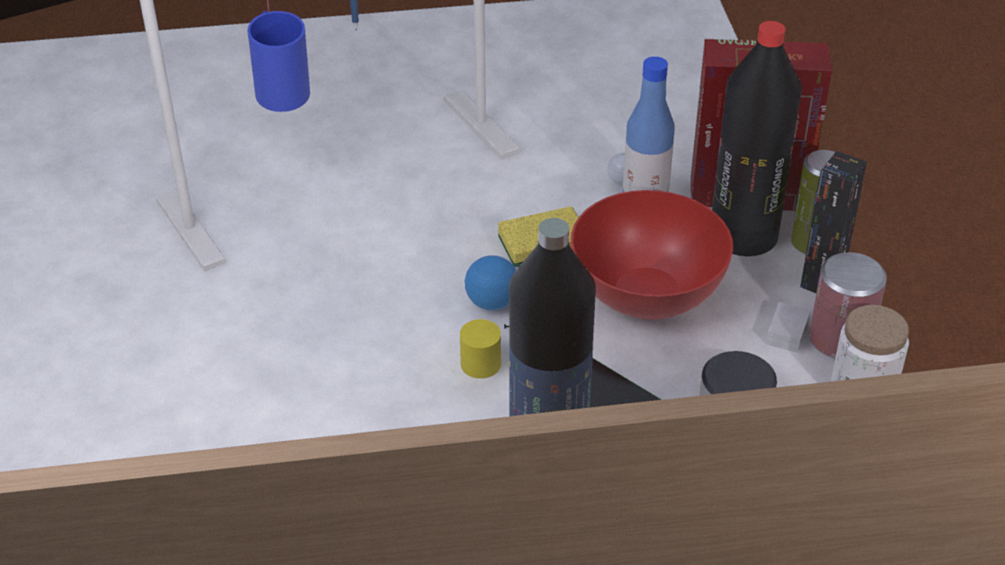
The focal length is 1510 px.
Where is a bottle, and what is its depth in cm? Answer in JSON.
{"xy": [757, 143], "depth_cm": 178.6}
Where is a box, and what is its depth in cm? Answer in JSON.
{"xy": [833, 214], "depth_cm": 176.6}
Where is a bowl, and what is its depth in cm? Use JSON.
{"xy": [652, 252], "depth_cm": 189.3}
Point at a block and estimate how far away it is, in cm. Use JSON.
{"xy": [787, 327], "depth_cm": 178.1}
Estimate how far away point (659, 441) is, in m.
1.123
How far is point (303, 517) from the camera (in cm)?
112.4
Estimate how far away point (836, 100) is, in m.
3.671
